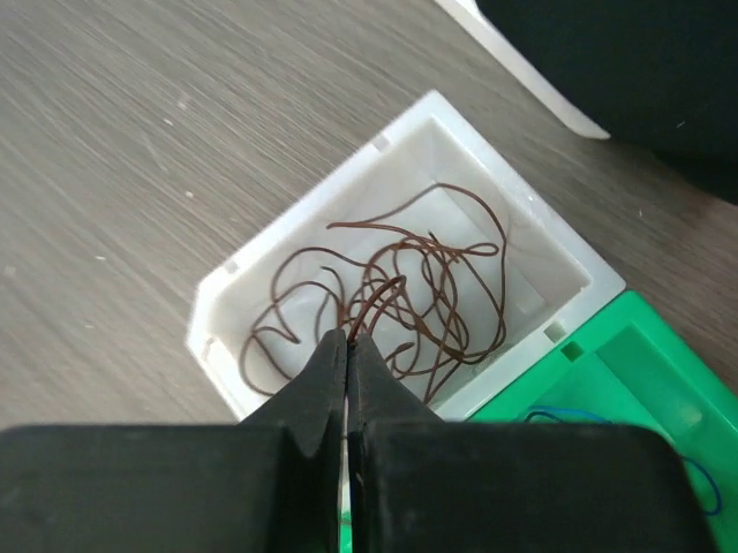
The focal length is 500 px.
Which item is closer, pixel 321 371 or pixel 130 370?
pixel 321 371

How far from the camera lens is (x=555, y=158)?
294 millimetres

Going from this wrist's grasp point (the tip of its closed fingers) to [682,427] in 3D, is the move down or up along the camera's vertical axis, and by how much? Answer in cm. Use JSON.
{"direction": "down", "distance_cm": 5.1}

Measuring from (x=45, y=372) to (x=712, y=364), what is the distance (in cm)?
39.4

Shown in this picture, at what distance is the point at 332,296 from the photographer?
29.0cm

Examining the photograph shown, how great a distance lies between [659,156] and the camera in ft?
0.761

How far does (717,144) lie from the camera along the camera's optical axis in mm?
179

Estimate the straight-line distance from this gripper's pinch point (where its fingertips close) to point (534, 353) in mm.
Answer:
92

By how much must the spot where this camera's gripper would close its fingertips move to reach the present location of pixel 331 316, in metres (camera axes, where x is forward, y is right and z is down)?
(0.142, -0.015, 0.003)

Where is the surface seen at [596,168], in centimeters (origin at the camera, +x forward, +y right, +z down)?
(28.9, 13.1, -6.2)

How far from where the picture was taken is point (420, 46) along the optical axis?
1.041 ft

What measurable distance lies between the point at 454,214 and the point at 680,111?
0.121 metres

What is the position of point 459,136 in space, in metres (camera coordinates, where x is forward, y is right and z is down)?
(0.220, 0.040, -0.061)

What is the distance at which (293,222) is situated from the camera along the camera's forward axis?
8.96 inches

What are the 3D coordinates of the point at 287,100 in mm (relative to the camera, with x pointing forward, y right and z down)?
(324, -53, -114)

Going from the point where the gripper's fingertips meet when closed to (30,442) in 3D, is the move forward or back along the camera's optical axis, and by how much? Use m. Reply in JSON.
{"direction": "back", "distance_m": 0.116}

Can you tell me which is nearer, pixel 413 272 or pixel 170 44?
pixel 413 272

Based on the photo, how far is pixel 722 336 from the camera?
26.5 centimetres

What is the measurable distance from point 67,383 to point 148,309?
0.234 feet

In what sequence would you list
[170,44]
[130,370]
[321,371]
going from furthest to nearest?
[170,44] → [130,370] → [321,371]

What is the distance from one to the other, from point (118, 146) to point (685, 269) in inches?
14.15

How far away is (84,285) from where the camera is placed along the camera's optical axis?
322 mm

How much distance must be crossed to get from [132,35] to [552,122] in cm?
29.4

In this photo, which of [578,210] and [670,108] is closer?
[670,108]

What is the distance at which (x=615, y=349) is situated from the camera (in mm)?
234

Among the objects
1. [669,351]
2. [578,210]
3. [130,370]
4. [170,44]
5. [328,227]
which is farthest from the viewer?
[170,44]

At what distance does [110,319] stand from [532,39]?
0.982ft
